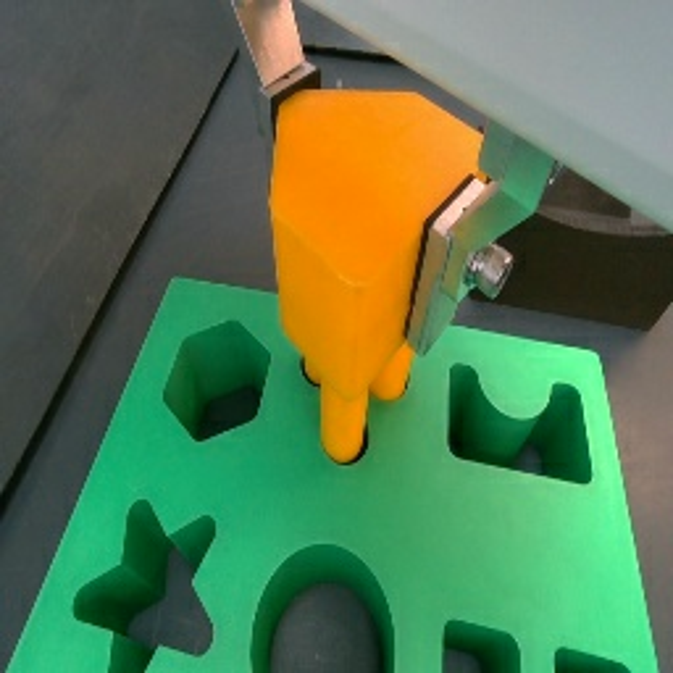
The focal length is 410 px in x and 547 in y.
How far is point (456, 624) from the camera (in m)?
0.157
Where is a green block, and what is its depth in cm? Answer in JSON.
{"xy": [442, 529], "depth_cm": 16.8}
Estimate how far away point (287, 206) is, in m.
0.112
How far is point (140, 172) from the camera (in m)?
0.335
